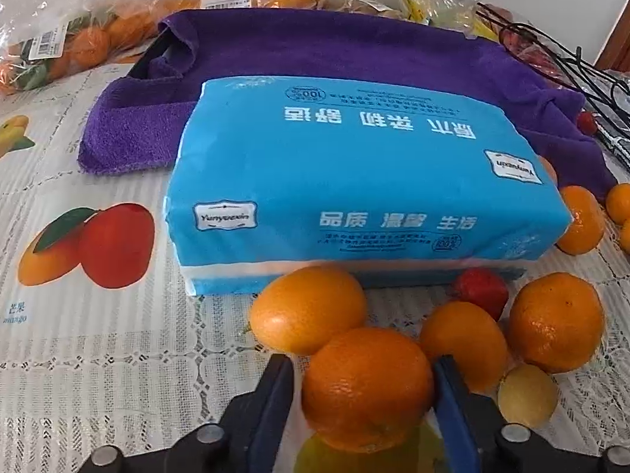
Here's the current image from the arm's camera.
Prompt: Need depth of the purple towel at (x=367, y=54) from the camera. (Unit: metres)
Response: 0.310 metres.

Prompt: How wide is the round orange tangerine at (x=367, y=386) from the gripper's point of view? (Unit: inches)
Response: 1.5 inches.

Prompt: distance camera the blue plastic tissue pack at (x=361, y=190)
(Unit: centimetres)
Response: 11.2 centimetres.

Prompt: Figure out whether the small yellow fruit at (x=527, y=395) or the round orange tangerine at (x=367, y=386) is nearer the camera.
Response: The round orange tangerine.

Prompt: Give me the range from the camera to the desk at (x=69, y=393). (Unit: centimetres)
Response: 10.4 centimetres.

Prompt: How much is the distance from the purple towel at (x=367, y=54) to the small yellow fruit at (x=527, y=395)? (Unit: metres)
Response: 0.321 metres.

